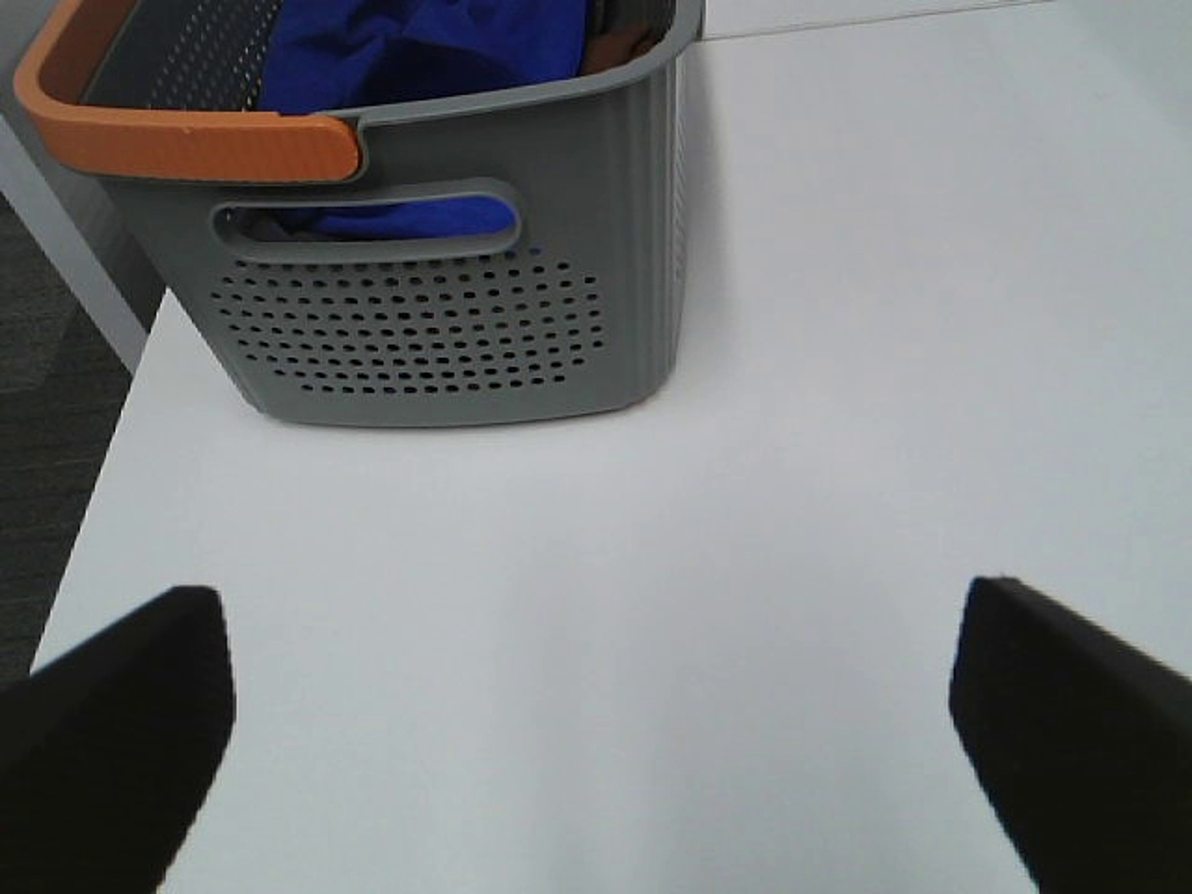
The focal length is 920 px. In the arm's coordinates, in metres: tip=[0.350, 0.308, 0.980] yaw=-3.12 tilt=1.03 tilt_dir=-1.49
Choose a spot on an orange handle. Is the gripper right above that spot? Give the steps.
Orange handle: pixel (176, 136)
Spot straight below the gripper: below the picture
Offset right in the picture ~ -0.149 m
Offset up in the picture ~ 0.222 m
Picture right, in the arm's axes = (cos(yaw), sin(yaw)) = (cos(-3.12), sin(-3.12)) = (-1.000, -0.022)
Picture up, in the arm's axes = (-sin(yaw), cos(yaw)) = (0.022, -1.000)
Move = offset right * picture right + offset up * picture up = -0.149 * (-1.000, -0.022) + 0.222 * (0.022, -1.000) = (0.154, -0.219) m
New position = tip + move = (0.350, 0.308) + (0.154, -0.219) = (0.504, 0.089) m
Length of the move = sqrt(0.154**2 + (-0.219)**2) = 0.268 m
Lined up (within 0.02 m)? 0.268 >= 0.02, so no
